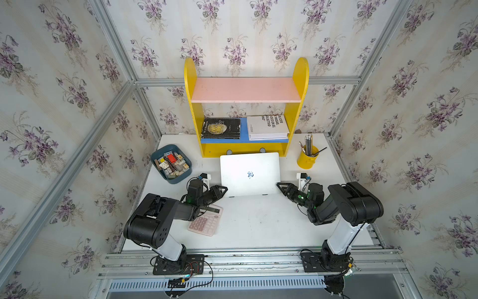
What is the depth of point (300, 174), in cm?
89.3
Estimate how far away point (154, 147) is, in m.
1.20
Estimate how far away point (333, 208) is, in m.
0.62
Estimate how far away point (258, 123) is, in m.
1.03
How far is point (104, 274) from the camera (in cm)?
72.6
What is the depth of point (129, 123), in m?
0.95
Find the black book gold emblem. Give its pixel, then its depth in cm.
(212, 128), 104.2 cm
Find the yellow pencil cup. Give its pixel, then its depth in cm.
(305, 161), 100.1 cm
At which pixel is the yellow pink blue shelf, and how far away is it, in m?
(202, 90), 0.855 m
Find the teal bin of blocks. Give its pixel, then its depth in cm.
(171, 162), 104.3 cm
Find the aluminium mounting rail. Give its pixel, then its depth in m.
(135, 272), 0.726 m
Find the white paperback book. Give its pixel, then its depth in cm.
(258, 127), 101.1 cm
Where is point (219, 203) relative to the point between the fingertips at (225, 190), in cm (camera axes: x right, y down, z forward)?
-2.9, 6.6, 0.1
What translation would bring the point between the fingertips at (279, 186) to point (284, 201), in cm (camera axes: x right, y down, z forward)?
2.3, 7.7, -0.7
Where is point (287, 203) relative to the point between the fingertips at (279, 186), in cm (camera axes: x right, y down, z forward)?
3.6, 8.3, -1.5
